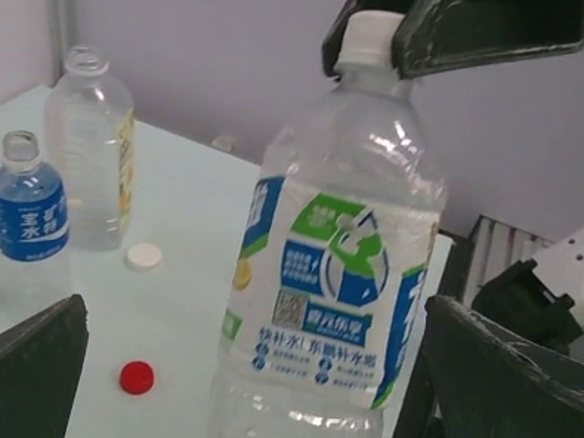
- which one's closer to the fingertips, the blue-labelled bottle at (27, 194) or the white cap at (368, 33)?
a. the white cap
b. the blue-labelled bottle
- a
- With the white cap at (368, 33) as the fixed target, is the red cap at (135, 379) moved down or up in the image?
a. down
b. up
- b
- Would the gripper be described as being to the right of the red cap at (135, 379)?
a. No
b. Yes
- b
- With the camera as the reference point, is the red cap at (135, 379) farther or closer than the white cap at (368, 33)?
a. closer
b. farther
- b
